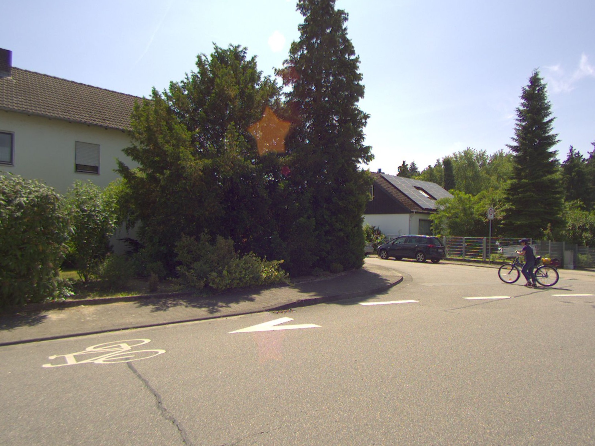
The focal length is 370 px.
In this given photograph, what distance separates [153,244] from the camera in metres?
10.2

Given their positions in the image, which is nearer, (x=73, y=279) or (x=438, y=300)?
(x=438, y=300)

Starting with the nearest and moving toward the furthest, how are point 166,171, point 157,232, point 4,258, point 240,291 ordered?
point 4,258 < point 240,291 < point 166,171 < point 157,232

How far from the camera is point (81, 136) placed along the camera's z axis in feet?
52.3

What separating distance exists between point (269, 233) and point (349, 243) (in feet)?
9.60

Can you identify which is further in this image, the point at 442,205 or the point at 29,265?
the point at 442,205

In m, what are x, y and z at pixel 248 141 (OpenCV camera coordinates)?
(-1.44, -2.32, 11.00)

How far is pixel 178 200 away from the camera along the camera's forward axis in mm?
9715

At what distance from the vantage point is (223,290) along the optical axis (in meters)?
8.76

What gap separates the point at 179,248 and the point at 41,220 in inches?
130

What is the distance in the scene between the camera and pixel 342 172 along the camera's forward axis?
556 inches

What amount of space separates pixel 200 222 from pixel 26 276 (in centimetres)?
467

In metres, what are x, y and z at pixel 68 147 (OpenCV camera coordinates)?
(-9.75, -3.09, 15.62)

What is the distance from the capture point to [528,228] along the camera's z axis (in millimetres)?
27812

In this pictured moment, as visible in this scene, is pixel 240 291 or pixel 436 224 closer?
pixel 240 291

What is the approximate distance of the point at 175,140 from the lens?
9.54 m

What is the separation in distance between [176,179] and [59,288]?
3.67m

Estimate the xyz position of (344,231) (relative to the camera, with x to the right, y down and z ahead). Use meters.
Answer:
(1.73, 0.31, 13.84)

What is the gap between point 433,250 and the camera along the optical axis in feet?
76.2

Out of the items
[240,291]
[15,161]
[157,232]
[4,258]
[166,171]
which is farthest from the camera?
[15,161]

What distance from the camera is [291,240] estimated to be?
1095cm

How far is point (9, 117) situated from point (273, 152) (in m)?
10.5

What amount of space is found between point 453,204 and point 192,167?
25.7m
